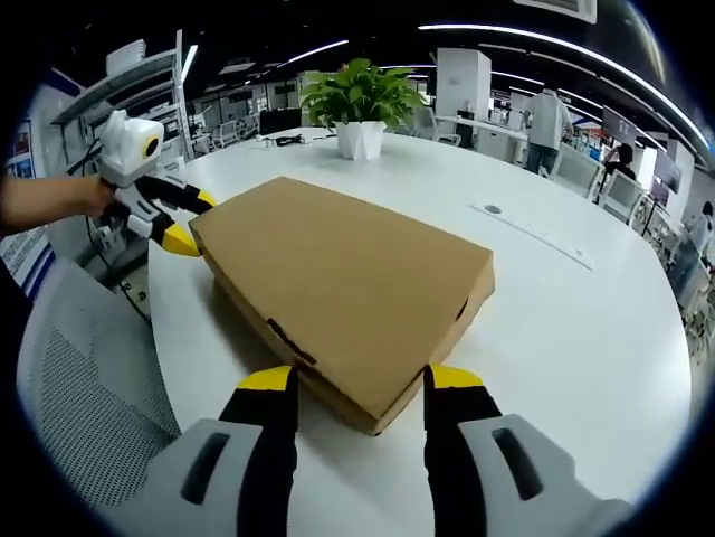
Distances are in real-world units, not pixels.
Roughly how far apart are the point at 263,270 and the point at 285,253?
0.022 meters

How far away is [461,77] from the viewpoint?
11.931 feet

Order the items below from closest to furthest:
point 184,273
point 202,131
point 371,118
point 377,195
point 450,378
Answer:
1. point 450,378
2. point 184,273
3. point 377,195
4. point 371,118
5. point 202,131

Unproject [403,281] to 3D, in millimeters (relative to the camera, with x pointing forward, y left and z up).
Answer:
(142, -28, -10)

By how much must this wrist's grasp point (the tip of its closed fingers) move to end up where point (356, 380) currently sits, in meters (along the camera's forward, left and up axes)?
(-0.032, 0.012, 0.004)

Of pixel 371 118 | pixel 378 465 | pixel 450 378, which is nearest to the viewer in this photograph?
pixel 450 378

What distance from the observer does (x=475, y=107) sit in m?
3.867

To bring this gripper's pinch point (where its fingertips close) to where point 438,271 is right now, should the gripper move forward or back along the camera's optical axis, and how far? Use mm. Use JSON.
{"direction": "forward", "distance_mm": 20}

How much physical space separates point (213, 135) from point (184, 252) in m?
5.980

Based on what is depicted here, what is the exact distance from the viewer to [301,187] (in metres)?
0.268

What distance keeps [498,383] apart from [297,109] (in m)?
3.037

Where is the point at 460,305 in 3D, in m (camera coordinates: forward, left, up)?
(0.127, -0.060, -0.024)

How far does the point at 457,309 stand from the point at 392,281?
0.043 meters

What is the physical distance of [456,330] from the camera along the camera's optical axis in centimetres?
12.7

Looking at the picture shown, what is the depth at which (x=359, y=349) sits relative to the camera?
0.108 meters

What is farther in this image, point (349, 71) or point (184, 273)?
point (349, 71)

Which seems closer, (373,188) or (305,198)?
(305,198)

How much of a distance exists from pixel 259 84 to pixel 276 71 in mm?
626

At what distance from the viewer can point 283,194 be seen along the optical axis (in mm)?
258

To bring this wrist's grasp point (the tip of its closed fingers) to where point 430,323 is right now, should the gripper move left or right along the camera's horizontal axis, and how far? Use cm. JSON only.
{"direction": "right", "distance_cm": 2.7}

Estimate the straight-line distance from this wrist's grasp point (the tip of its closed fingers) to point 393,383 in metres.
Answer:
0.033

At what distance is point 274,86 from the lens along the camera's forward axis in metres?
5.072

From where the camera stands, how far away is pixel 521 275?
0.276 metres

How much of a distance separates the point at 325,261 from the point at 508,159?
336.0 cm

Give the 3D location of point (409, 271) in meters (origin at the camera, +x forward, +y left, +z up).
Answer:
(0.148, -0.032, -0.004)

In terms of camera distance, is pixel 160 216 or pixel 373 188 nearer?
pixel 160 216

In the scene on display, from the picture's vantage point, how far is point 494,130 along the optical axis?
222.1 cm
